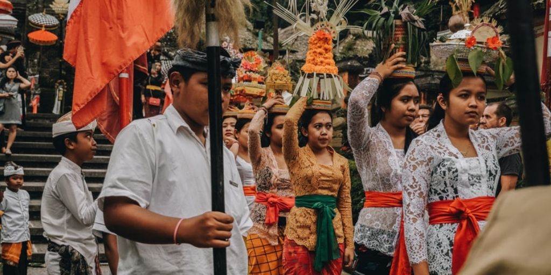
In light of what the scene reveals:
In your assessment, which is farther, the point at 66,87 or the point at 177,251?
the point at 66,87

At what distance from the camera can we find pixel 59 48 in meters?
23.1

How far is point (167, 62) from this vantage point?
19.7 metres

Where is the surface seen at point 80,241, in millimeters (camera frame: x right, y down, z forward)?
(-1598, 860, 5816)

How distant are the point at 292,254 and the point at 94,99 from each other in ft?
7.94

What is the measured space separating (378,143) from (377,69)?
2.00ft

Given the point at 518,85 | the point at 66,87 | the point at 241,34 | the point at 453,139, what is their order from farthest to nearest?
the point at 66,87 > the point at 453,139 > the point at 241,34 > the point at 518,85

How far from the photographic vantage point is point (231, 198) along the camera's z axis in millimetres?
3502

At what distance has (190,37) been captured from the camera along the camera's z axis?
334 cm

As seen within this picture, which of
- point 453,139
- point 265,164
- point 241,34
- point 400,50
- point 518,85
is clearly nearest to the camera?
point 518,85

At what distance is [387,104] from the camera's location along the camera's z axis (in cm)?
589

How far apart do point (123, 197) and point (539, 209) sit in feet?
7.19

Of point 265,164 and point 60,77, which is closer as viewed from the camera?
point 265,164

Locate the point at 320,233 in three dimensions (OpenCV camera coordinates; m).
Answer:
(0.41, 0.87, 6.44)

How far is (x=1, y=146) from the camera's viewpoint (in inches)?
639

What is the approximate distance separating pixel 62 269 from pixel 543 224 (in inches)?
205

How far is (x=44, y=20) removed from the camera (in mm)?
22172

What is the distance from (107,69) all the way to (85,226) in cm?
144

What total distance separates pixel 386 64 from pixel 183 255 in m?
3.03

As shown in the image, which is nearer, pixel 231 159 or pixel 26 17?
pixel 231 159

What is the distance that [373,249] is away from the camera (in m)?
5.61

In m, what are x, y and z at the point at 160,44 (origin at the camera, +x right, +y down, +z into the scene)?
(-3.41, -2.77, 20.98)

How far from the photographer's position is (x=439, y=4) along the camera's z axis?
14.0m
